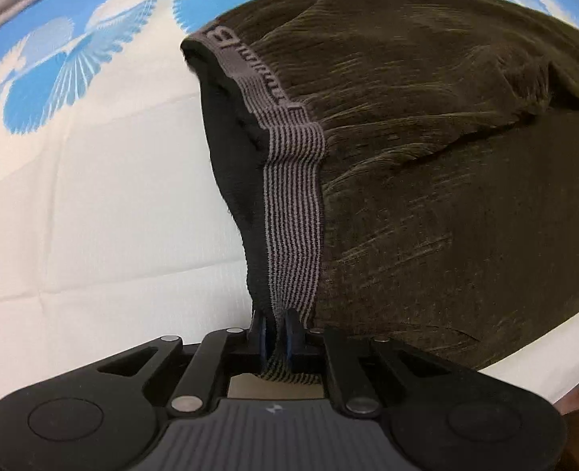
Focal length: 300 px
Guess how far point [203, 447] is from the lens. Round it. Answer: 5cm
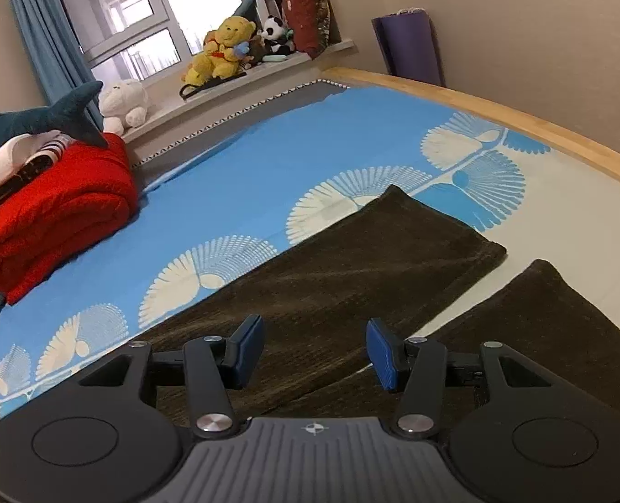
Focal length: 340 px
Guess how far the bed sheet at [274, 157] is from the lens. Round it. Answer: 90cm
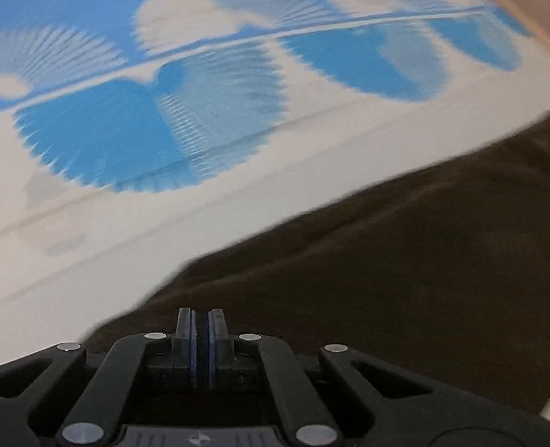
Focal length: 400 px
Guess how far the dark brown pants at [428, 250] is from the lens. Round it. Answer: 29cm
